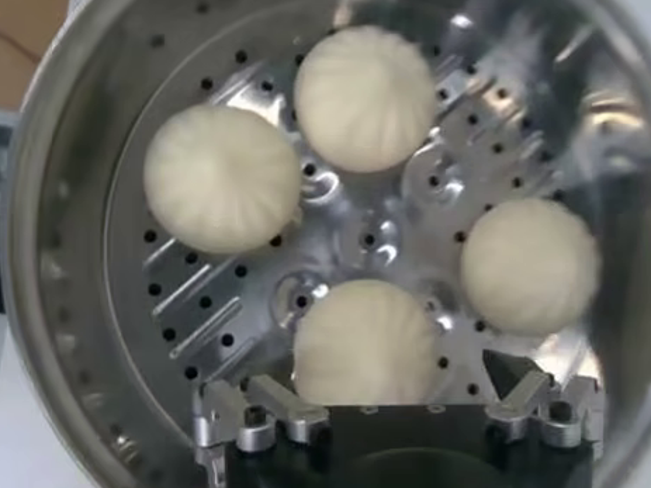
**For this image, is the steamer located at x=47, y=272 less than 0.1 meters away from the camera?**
No.

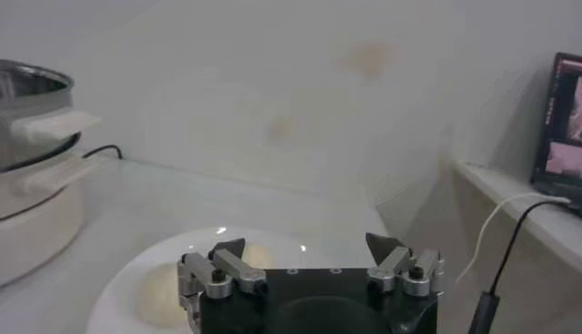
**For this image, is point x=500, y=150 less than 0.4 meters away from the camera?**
No.

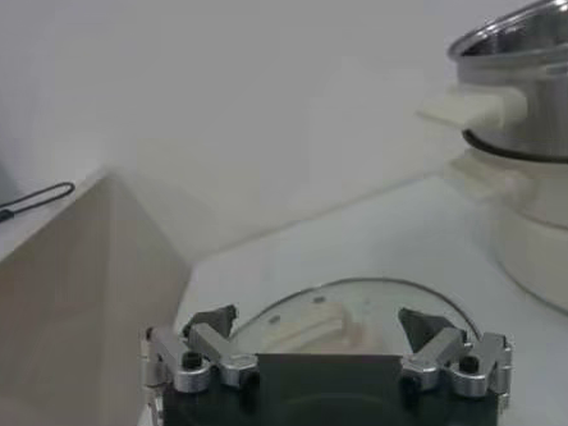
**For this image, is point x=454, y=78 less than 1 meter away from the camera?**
Yes.

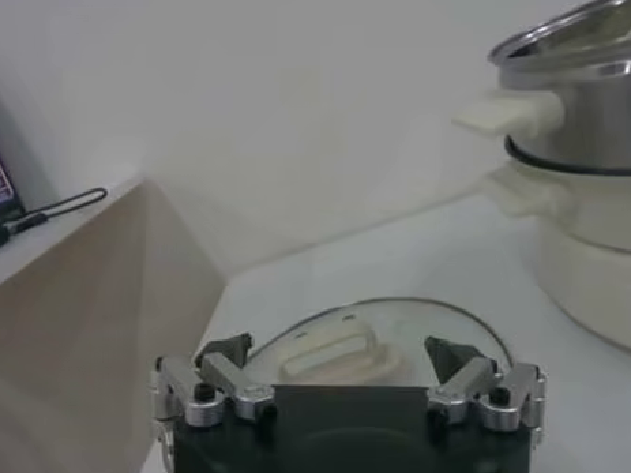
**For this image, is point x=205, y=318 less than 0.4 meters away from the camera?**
No.

